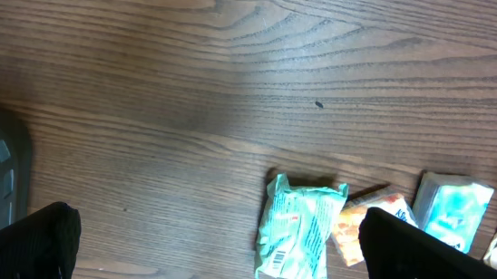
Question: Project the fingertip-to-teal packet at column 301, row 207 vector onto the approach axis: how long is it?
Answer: The teal packet at column 301, row 207: 5.3 inches.

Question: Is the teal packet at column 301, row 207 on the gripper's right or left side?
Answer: Right, judging by the image.

